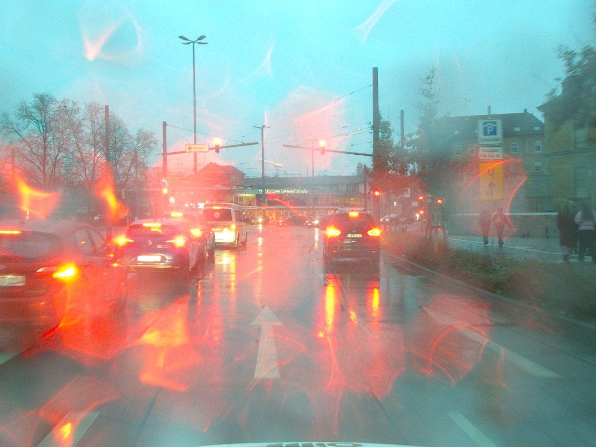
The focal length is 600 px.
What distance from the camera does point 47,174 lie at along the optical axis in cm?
683

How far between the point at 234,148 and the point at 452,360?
2694cm

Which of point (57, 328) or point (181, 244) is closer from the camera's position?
point (57, 328)

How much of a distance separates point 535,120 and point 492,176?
61.1 inches

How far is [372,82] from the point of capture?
1472 centimetres

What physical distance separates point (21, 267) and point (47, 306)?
1.65 ft

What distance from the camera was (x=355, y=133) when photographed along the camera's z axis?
15.0 m

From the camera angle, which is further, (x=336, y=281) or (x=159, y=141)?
(x=159, y=141)

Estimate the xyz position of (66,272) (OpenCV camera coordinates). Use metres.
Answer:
(-2.64, 0.53, 6.78)

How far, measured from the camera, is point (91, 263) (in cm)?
732

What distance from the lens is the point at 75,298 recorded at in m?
6.78

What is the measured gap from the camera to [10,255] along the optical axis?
21.7 feet

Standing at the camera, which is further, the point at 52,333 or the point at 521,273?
the point at 521,273

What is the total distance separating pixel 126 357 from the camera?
22.1ft

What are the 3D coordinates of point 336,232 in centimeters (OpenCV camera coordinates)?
(126, 27, 1956)

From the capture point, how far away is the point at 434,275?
1474 cm

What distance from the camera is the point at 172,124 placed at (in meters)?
38.4

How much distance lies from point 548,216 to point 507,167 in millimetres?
1417

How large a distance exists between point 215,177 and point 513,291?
2916 cm

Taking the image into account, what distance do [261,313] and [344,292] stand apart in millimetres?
9882

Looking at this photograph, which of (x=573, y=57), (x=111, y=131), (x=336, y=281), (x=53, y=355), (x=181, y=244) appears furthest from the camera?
(x=111, y=131)

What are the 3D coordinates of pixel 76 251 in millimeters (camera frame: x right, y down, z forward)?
(-2638, 321, 7121)

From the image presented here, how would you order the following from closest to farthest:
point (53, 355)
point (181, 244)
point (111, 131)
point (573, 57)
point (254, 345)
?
point (53, 355), point (254, 345), point (573, 57), point (181, 244), point (111, 131)
